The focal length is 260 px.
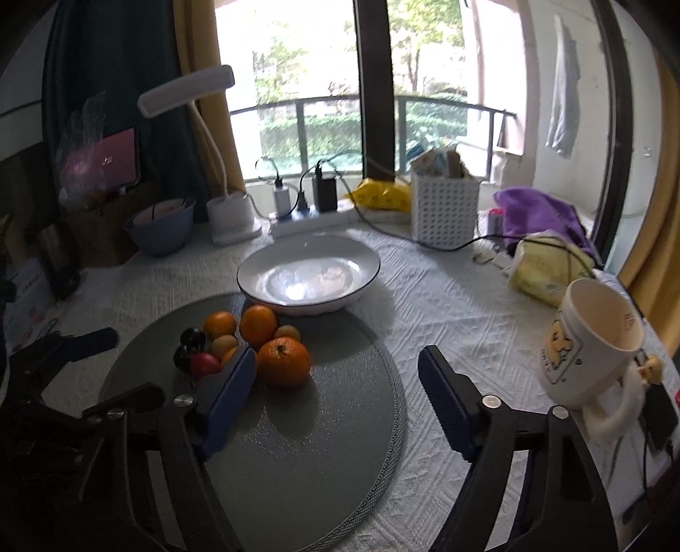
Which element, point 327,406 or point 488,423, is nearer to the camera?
point 488,423

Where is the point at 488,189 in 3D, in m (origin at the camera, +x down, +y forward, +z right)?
(-0.700, 1.737, 1.206)

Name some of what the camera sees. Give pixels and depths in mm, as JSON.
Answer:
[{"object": "white basket", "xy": [444, 208], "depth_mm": 343}, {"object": "yellow packet", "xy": [548, 271], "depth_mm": 244}, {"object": "round grey mat", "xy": [298, 459], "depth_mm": 151}, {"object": "blue bowl", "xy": [162, 225], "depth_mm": 388}, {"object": "desk lamp", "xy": [230, 212], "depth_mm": 473}, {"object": "largest", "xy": [284, 361], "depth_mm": 190}]

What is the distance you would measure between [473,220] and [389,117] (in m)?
0.304

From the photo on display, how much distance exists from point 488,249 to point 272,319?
341 mm

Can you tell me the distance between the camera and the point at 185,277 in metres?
0.366

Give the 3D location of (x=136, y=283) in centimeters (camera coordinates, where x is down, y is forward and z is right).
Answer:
(1.0, 36.0, -34.7)

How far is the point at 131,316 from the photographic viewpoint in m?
0.288

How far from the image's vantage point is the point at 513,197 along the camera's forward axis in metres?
0.375

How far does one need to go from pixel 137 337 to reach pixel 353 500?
0.990ft

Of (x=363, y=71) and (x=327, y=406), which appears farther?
(x=363, y=71)

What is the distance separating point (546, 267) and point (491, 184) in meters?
1.972

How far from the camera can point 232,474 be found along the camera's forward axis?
13.7 centimetres

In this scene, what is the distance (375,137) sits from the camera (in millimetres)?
498

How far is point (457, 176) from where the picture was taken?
345mm

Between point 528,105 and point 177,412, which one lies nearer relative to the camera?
point 177,412

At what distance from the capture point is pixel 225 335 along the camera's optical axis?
237mm

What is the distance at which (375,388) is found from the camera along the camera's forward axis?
199 millimetres
